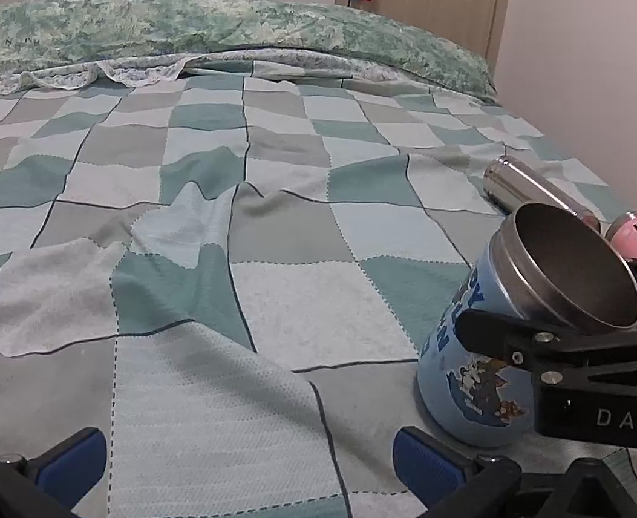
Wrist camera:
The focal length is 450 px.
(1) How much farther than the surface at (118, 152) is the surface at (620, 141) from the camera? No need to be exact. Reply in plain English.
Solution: Roughly 1057 mm.
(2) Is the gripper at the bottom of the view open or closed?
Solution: The gripper is open.
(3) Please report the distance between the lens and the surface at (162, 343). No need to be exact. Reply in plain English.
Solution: I'd say 224 mm.
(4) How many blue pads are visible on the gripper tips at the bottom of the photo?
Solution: There are two blue pads.
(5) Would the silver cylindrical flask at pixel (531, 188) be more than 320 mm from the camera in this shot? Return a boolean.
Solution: True
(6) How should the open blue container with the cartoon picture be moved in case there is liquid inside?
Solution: Keep it upright and steady.
